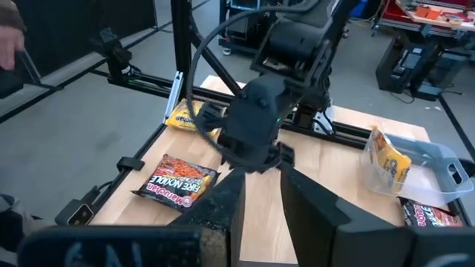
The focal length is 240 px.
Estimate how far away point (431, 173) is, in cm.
61.4
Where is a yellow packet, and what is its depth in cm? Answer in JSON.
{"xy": [393, 162], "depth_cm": 50.0}
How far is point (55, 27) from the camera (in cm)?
206.5
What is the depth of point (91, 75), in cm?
228.5
